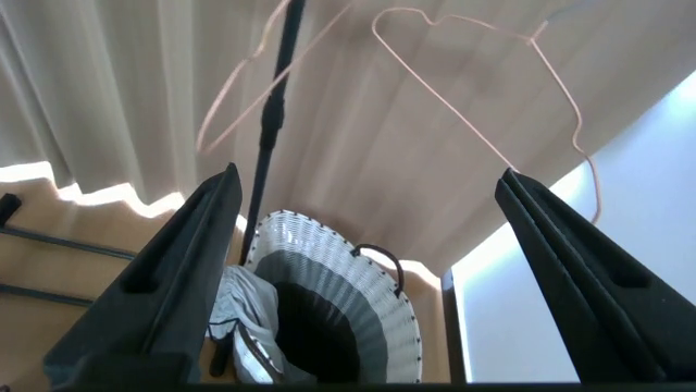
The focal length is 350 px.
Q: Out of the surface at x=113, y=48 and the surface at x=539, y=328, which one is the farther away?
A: The surface at x=539, y=328.
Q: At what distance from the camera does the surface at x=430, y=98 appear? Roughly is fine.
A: Roughly 870 millimeters.
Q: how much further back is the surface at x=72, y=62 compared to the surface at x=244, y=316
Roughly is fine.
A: Roughly 132 millimeters.
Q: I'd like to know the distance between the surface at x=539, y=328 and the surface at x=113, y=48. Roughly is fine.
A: Roughly 1214 millimeters.
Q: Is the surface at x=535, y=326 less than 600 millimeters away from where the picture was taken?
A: No.
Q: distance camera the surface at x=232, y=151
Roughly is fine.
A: Roughly 996 millimeters.
